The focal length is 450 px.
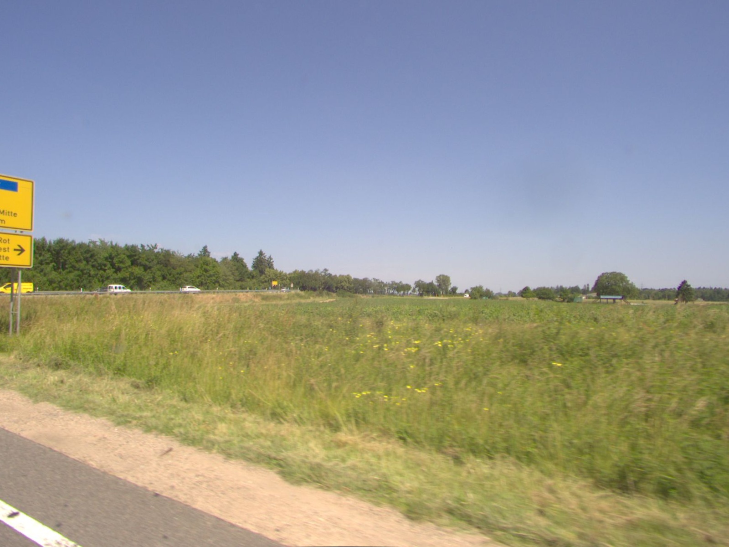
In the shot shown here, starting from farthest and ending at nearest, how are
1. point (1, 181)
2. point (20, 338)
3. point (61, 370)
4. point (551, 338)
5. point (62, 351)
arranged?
point (1, 181) → point (20, 338) → point (62, 351) → point (61, 370) → point (551, 338)

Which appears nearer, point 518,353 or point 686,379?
point 686,379

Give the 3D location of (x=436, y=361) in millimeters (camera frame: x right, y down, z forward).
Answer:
(1169, 1394, 7381)

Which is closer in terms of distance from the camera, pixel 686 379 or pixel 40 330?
pixel 686 379

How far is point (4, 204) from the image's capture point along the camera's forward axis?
1161 centimetres

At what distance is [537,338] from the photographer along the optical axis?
298 inches

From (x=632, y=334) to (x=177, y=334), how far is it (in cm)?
855

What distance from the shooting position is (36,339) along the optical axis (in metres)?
9.87

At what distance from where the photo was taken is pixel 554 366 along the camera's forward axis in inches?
286

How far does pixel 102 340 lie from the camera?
9.06m

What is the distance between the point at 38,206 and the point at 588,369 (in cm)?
1407

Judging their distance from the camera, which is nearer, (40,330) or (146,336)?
(146,336)

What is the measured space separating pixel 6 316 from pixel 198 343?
9.26 meters

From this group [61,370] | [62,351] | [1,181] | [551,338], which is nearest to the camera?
[551,338]

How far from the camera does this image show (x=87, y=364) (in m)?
8.42

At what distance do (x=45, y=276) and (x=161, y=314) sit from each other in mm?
82857

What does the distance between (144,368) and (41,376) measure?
70.8 inches

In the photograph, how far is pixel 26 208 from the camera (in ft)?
39.5

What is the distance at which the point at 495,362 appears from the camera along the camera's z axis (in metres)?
7.24

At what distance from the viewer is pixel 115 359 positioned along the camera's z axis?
8.39 meters

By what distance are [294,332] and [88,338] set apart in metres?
4.39

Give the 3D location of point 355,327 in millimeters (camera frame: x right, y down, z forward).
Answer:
(-217, 1157, 9894)

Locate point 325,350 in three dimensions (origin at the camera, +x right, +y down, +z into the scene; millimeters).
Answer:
(-725, 1363, 8138)
